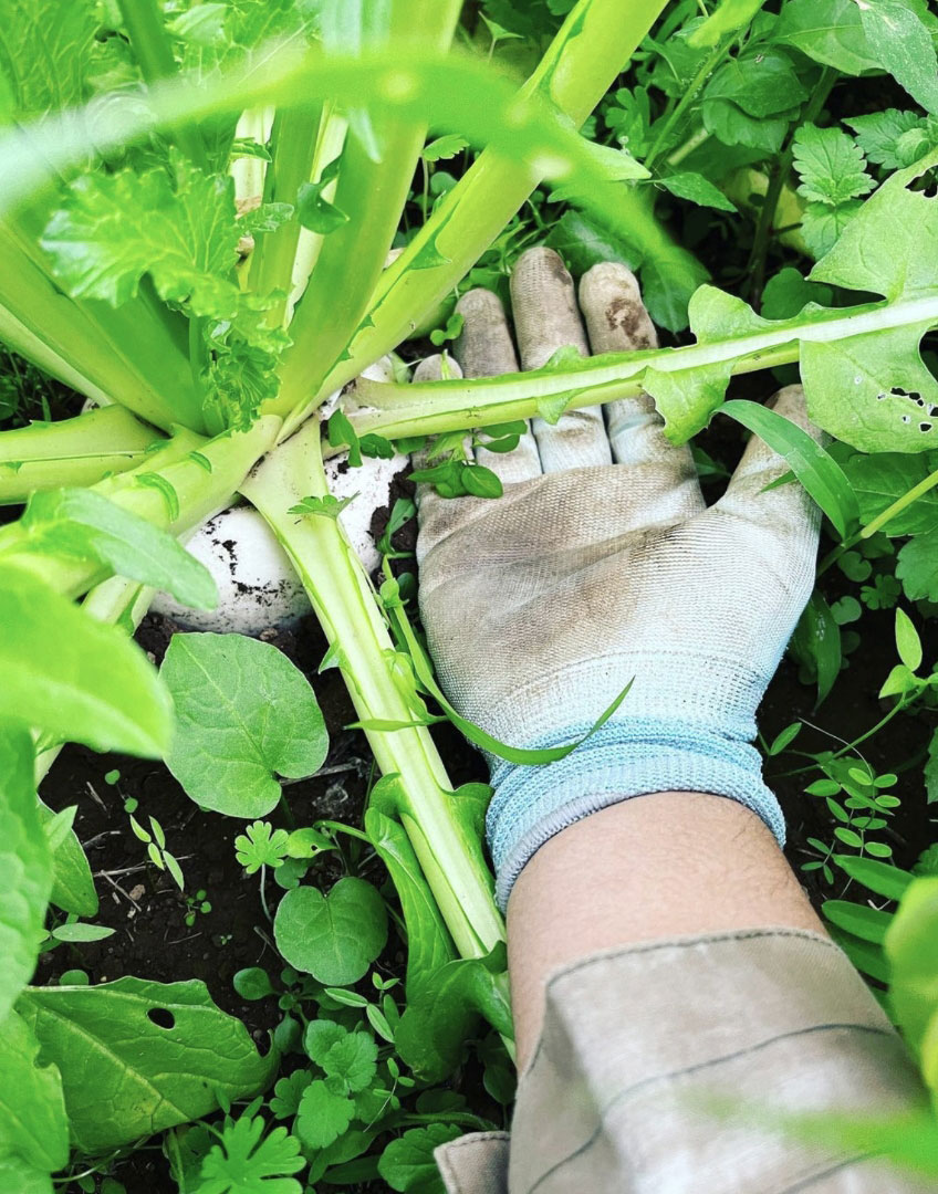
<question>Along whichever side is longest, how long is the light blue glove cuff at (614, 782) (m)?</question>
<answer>around 0.092 metres</answer>
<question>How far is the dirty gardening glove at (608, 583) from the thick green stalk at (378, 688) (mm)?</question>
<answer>I'd say 94 millimetres.</answer>
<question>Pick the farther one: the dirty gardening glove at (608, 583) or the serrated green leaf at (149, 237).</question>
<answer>I think the dirty gardening glove.</answer>
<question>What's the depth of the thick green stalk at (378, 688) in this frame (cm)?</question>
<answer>Looks like 53.6 centimetres.</answer>
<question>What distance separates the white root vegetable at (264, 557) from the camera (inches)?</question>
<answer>22.6 inches or so.</answer>
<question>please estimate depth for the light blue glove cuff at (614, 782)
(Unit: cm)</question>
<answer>That's 50.5 centimetres.</answer>
